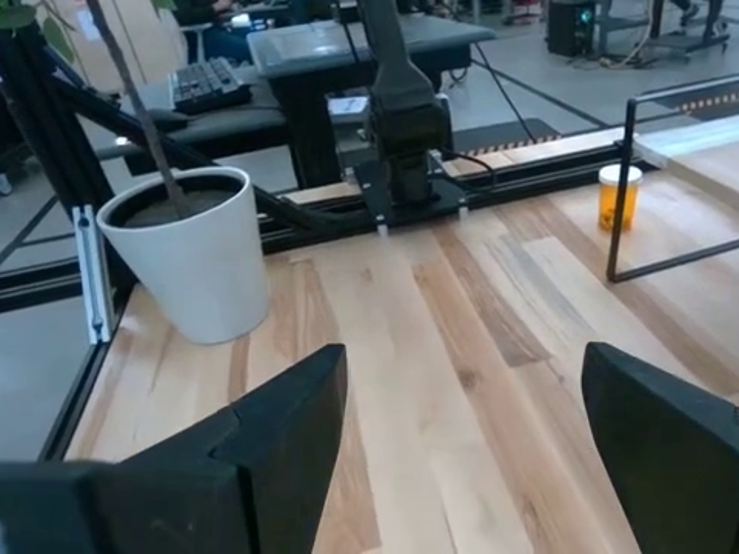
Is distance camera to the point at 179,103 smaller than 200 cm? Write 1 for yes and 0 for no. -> 1
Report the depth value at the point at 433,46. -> 95.4 cm
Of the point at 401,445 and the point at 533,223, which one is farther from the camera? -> the point at 533,223
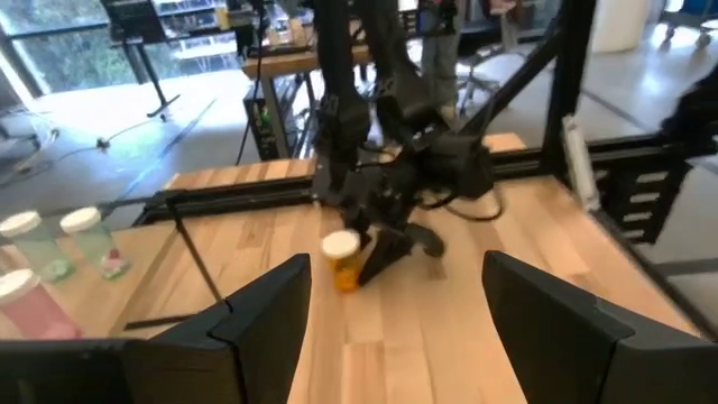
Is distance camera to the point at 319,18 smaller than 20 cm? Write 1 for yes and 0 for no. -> 0
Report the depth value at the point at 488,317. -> 41.3 cm
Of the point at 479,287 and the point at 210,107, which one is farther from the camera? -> the point at 210,107
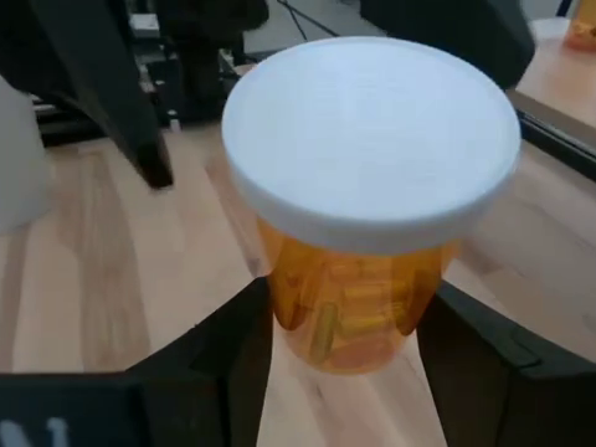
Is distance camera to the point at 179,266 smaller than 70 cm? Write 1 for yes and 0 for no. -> 1
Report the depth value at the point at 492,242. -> 37.7 cm
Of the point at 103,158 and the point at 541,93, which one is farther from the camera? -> the point at 103,158
